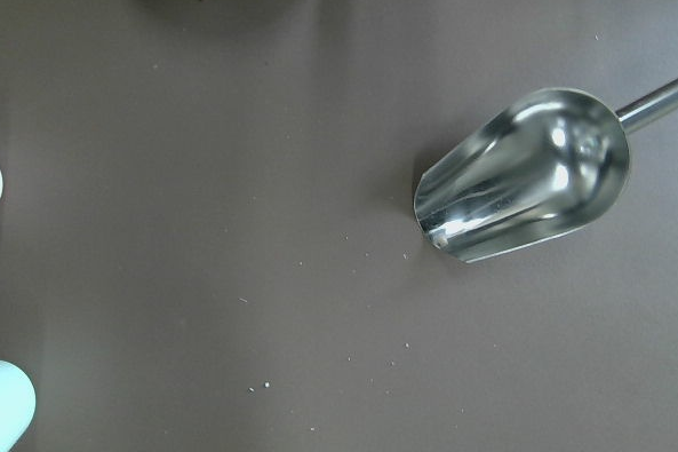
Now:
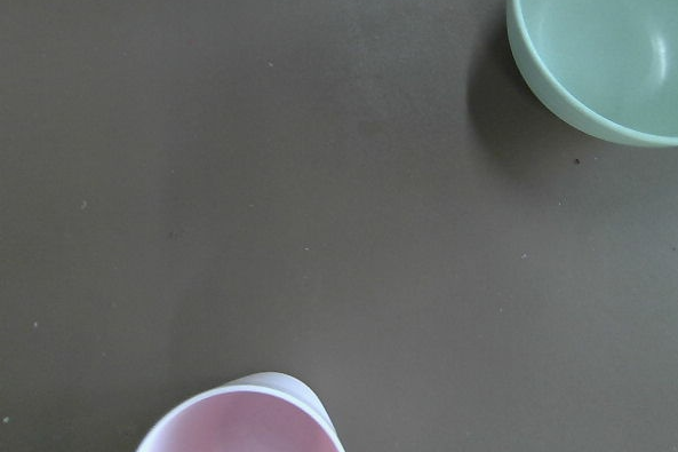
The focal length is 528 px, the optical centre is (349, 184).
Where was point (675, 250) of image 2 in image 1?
[267, 63]
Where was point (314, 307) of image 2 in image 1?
out of view
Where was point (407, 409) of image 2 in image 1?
[63, 170]
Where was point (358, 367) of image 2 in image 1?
[27, 142]
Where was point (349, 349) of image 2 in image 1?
[21, 130]
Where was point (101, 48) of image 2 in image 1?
out of view
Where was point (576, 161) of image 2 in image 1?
out of view
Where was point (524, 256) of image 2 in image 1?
[155, 67]
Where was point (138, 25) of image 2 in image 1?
out of view
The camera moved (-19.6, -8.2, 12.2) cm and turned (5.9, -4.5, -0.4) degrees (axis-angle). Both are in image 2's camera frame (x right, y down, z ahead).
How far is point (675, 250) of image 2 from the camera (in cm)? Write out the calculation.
In image 1: (267, 63)
Lens distortion: small
With the camera's turn undone = (267, 63) rotated by (-5.9, 4.5, 0.4) degrees = (311, 120)
Parallax in x = 311 - 675 = -364 px
Pixels from centre = 311 - 349 = -38 px
Depth = (focal length * move right - pixels from centre * move ahead) / parallax = (528 * (-19.6) - (-38) * 12.2) / (-364) = (-10348.8 - (-463.6)) / (-364) = -9885.2 / (-364) = 27.2 cm
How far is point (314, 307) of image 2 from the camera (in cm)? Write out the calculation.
In image 1: out of view, so can't triangulate
Depth by eye ≈ 26.2 cm
